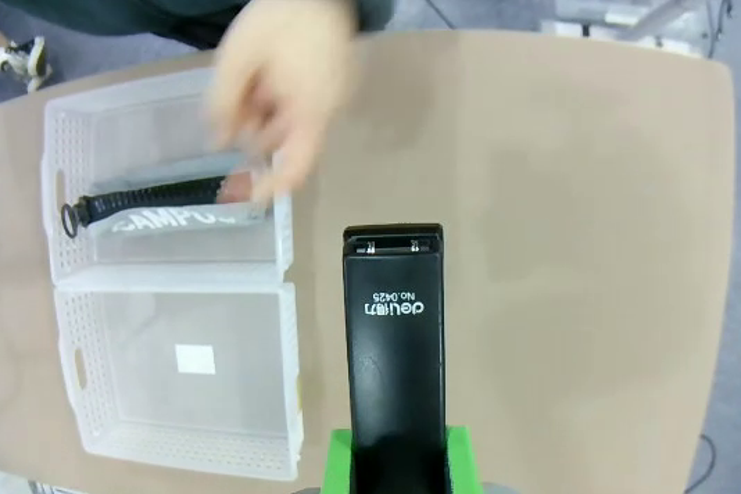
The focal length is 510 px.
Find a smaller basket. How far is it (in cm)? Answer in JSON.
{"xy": [56, 156], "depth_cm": 46.0}
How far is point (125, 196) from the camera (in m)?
0.43
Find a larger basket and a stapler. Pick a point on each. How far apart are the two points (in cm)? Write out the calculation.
Larger basket: pixel (81, 379), depth: about 54.5 cm
Stapler: pixel (394, 364), depth: about 12.9 cm
Difference across the image: about 39.9 cm
Depth difference = 54.5 - 12.9 = 41.6 cm
Straight-line distance = sqrt(difference across the image^2 + depth difference^2) = sqrt(39.9^2 + 41.6^2) = 57.6 cm
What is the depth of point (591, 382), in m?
0.54
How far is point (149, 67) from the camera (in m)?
0.48
